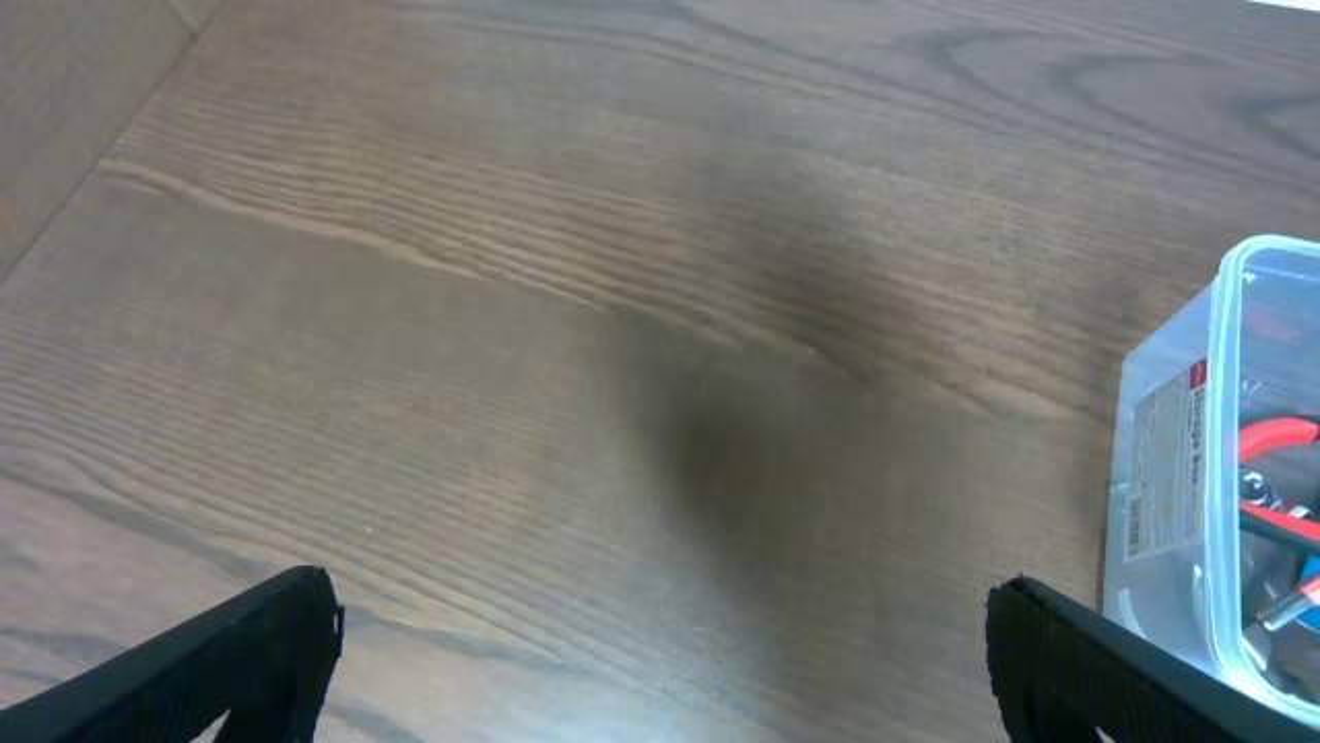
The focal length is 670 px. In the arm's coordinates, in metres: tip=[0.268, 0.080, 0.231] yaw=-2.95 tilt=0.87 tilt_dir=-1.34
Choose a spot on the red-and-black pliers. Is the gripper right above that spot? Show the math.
Red-and-black pliers: pixel (1275, 519)
Going straight down, the gripper lands at: (682, 651)
Offset right in the picture ≈ 0.259 m
Offset up in the picture ≈ 0.053 m
Picture right, in the arm's axes = (cos(yaw), sin(yaw)) = (cos(-2.95), sin(-2.95)) = (-0.982, -0.190)
Picture up, in the arm's axes = (-sin(yaw), cos(yaw)) = (0.190, -0.982)
Move = offset right × picture right + offset up × picture up = 0.259 × (-0.982, -0.190) + 0.053 × (0.190, -0.982) = (-0.244, -0.101) m
Goal = tip + move = (0.268, 0.080) + (-0.244, -0.101) = (0.024, -0.021) m
Length of the move = √((-0.244)² + (-0.101)²) = 0.264 m
Lined up (within 0.02 m)? 0.264 ≥ 0.02, so no
